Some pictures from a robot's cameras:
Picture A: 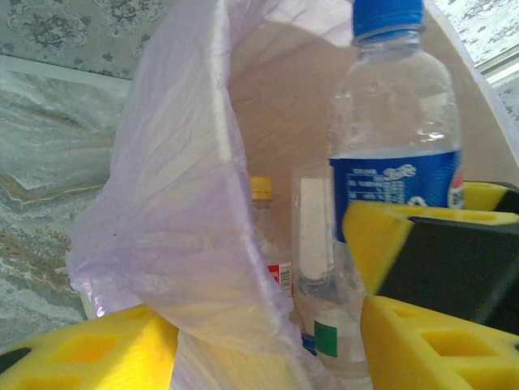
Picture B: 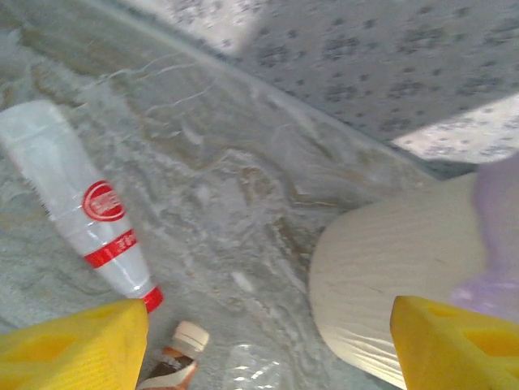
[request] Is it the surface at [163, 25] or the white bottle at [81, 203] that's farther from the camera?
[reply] surface at [163, 25]
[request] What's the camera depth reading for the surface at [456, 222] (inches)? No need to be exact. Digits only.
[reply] 10
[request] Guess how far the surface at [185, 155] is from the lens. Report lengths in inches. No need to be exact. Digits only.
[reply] 14
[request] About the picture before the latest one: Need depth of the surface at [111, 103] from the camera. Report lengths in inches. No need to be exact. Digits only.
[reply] 15
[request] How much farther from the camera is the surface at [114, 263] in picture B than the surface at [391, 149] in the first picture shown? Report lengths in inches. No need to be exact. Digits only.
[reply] 5
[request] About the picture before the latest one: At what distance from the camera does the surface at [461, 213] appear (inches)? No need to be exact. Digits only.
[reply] 5
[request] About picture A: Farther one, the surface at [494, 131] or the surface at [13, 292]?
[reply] surface at [13, 292]
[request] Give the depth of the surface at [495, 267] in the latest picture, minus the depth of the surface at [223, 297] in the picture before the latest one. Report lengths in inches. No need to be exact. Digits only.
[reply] 5
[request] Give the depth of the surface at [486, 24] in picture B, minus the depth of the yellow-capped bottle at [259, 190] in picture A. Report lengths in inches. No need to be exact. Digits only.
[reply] 3
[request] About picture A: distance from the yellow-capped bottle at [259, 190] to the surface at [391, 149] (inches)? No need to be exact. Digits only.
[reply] 5
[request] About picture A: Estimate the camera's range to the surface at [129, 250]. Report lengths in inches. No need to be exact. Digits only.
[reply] 3
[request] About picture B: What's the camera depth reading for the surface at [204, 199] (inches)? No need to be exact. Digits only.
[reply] 14
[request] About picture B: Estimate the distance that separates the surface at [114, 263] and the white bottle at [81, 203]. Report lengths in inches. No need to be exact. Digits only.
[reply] 2
